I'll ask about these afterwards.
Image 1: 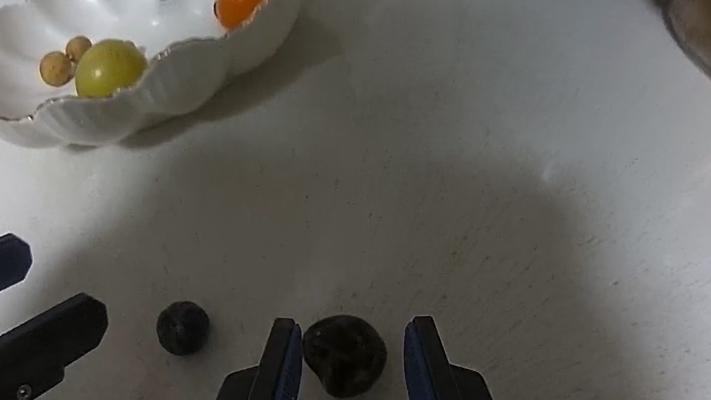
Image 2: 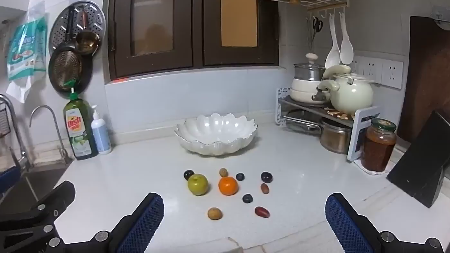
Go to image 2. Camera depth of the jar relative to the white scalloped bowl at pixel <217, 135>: closer.
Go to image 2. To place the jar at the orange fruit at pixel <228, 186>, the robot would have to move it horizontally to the left in the image.
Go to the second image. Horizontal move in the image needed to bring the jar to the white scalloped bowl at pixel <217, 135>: left.
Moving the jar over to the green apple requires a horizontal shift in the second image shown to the left.
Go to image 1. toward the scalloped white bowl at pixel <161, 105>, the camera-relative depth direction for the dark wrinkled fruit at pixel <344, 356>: farther
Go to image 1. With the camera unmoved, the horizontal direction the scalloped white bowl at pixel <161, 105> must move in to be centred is right.
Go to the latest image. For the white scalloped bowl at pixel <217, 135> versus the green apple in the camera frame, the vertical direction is up.
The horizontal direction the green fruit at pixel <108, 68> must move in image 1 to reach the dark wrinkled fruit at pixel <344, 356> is right.
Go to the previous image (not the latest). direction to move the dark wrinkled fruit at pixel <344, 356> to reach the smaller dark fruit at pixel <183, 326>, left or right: left
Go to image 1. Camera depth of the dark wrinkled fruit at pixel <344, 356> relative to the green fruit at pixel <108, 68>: closer.
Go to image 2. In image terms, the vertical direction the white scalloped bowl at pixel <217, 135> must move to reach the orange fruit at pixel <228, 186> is down.
